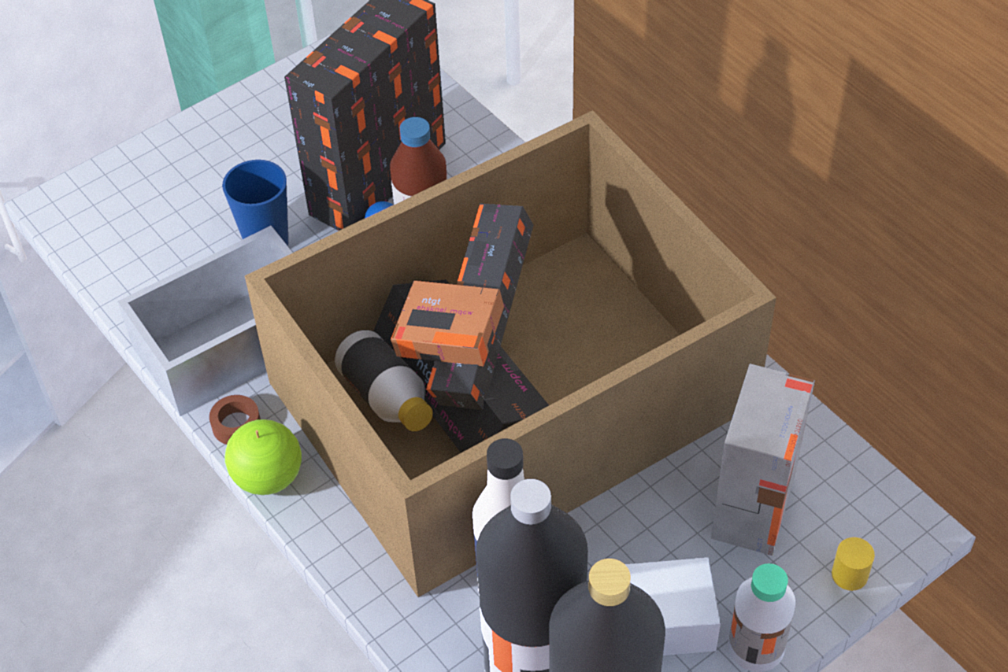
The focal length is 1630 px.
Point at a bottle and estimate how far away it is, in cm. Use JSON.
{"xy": [383, 380], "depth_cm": 155.4}
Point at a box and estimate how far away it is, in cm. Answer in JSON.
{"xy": [491, 271], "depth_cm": 156.1}
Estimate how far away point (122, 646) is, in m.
2.425
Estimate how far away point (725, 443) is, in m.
1.419
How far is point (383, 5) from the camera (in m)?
1.717
